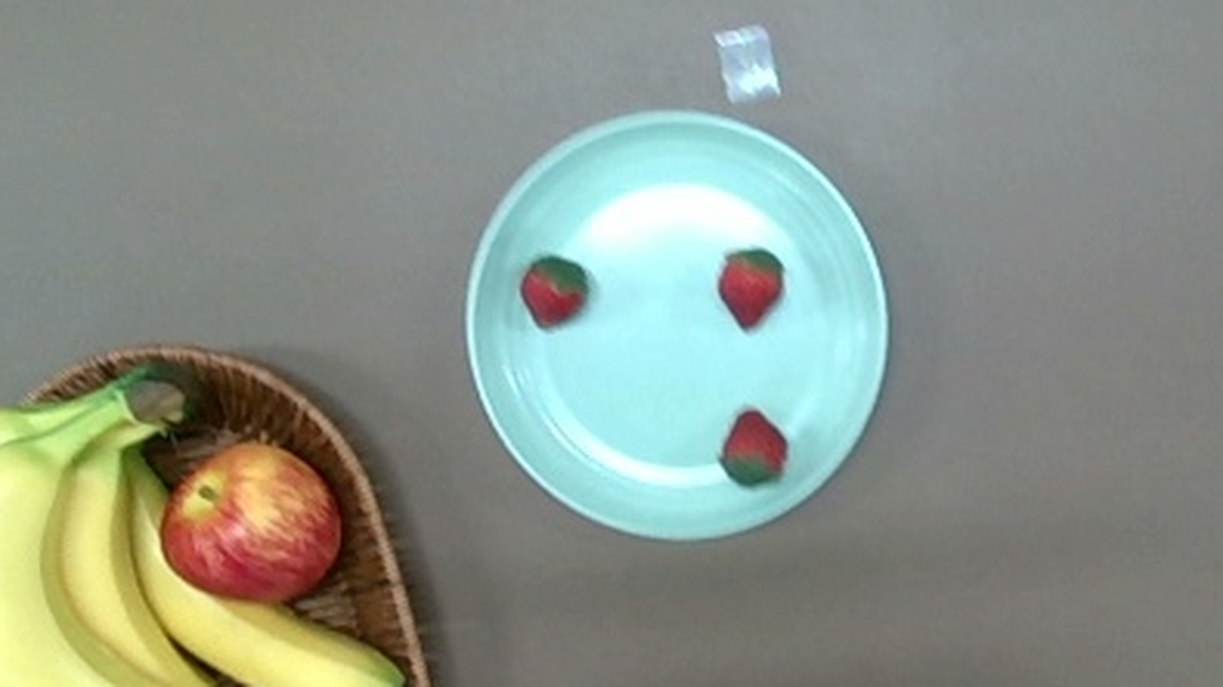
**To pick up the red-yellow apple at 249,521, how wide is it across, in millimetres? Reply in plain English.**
The red-yellow apple at 249,521 is roughly 77 mm across.

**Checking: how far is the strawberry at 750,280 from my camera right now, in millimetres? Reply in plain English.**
From where the picture was taken, the strawberry at 750,280 is about 552 mm away.

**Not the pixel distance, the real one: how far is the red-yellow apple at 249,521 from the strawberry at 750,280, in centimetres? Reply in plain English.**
The real-world distance between the red-yellow apple at 249,521 and the strawberry at 750,280 is approximately 25.0 cm.

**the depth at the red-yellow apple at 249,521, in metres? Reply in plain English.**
The red-yellow apple at 249,521 lies at roughly 0.533 m from the camera.

